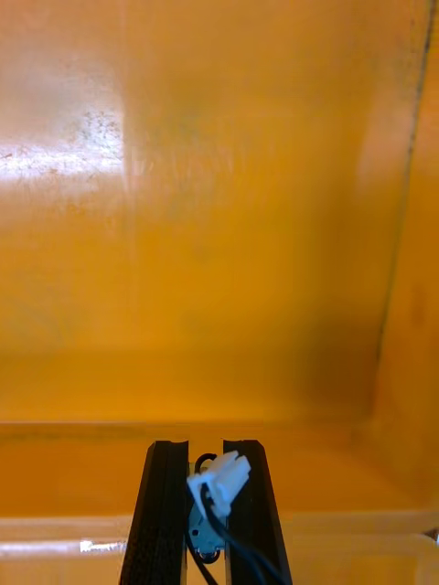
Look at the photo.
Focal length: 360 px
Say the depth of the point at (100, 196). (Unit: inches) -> 7.7 inches
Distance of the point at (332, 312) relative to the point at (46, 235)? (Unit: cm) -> 17.3 centimetres
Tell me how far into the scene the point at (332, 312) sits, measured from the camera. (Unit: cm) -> 21.8 centimetres
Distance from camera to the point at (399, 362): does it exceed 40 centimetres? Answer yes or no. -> No
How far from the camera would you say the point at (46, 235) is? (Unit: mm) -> 201 millimetres
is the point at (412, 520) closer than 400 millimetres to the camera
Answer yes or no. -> Yes
